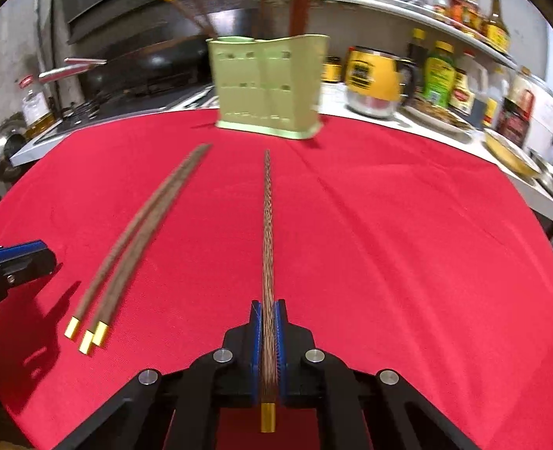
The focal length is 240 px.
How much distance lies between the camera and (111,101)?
63.4 centimetres

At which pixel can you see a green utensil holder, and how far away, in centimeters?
[270, 86], 25.6 centimeters

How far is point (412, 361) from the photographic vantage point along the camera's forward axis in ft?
0.346

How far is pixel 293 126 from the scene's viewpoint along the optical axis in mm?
283

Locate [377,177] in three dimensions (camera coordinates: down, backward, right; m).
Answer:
(-0.051, -0.233, 0.105)

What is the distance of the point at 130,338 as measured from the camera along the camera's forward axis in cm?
11.3

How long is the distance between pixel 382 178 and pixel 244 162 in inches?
5.73

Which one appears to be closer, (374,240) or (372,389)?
(372,389)

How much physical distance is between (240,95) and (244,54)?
0.059m

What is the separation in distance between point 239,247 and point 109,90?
98.4cm

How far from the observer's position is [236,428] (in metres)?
0.083

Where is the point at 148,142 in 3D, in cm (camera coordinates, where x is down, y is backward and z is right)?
(-12.7, -30.6, -18.7)

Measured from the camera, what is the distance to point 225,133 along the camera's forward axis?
30.7 cm

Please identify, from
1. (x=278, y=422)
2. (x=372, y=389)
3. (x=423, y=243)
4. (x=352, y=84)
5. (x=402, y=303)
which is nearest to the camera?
(x=372, y=389)

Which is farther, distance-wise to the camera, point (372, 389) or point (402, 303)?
point (402, 303)

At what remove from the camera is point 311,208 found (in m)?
0.195

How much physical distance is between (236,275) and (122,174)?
21.1 centimetres

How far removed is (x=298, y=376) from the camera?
0.064m
